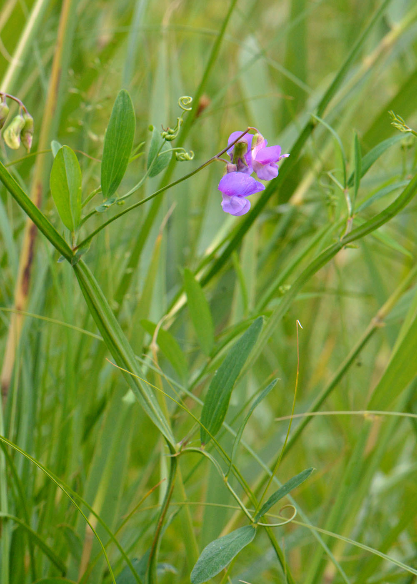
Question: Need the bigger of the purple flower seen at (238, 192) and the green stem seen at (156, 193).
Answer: The green stem

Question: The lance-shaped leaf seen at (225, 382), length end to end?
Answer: Roughly 49 mm

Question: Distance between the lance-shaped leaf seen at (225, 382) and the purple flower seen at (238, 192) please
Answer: Roughly 67 mm

